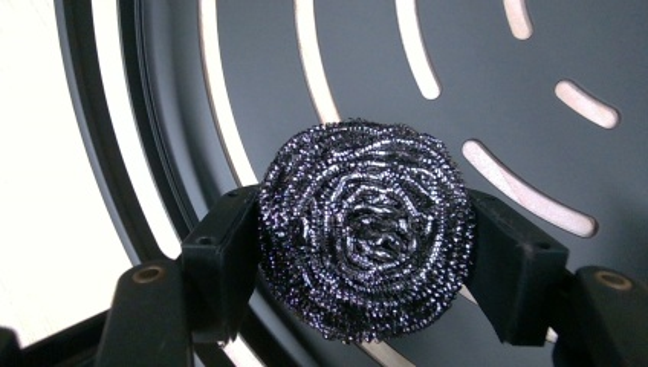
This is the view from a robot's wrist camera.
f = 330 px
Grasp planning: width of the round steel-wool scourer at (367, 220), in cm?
Around 5.3 centimetres, I'd say.
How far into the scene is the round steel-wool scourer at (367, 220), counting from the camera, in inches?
Somewhere near 3.1 inches.
